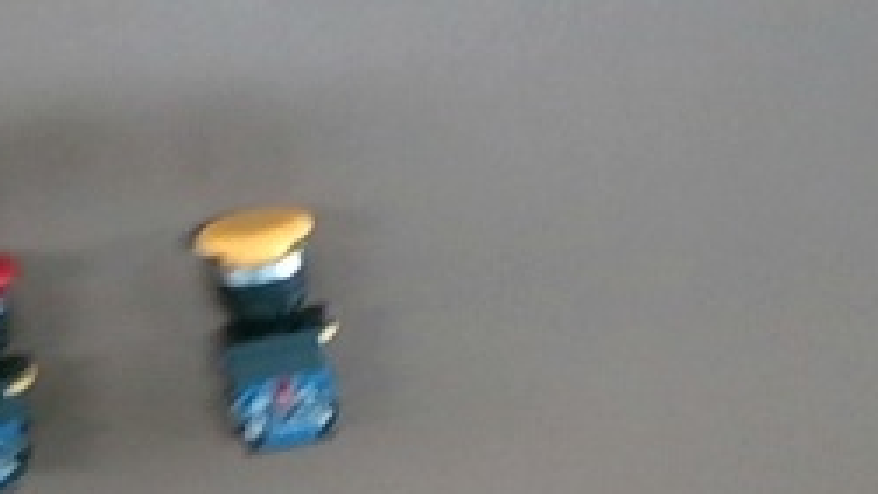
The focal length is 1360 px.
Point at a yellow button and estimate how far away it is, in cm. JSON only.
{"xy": [264, 232], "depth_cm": 45.3}
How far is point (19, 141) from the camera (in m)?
0.460
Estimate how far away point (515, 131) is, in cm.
48.0
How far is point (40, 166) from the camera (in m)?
0.463
